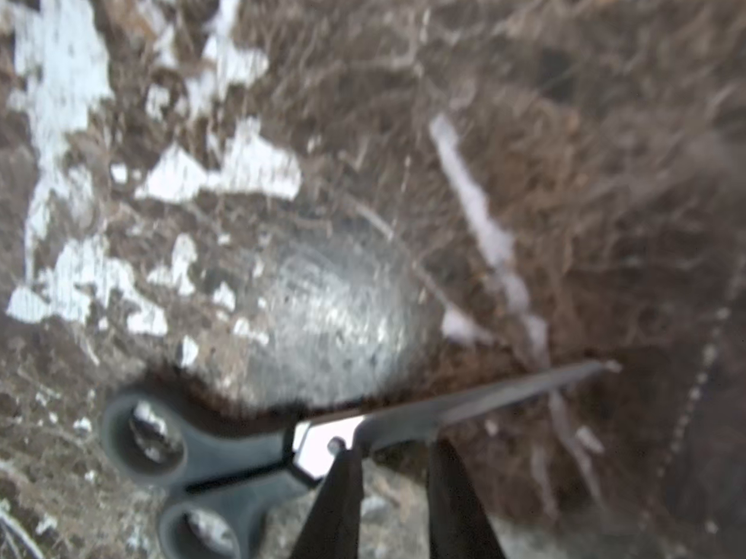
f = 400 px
Query: How far should I advance the hand so its fingertips are level with the scissors at (247, 457)? I need it in centimetres. Tell me briefly.
Result: The scissors at (247, 457): 1.2 centimetres.
Query: Hey, is the hand aimed at the scissors at (247, 457) to within about 3 centimetres?
Result: nope
